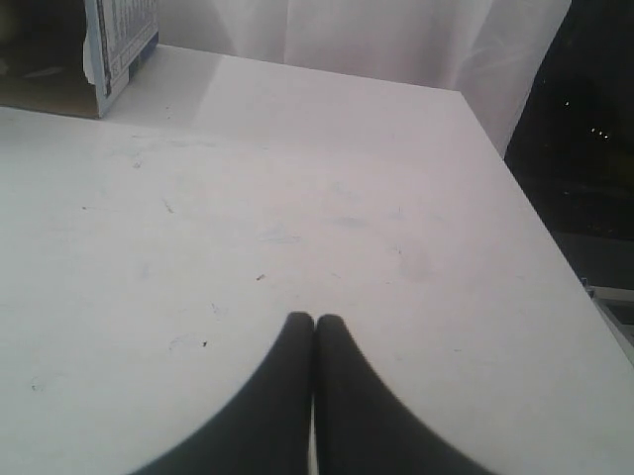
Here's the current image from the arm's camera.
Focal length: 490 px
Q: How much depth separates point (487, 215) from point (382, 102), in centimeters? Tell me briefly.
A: Just about 18.4 cm.
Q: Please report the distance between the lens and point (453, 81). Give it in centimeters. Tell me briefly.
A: Around 82.9 cm.
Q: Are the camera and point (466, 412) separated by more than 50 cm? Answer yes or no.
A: no
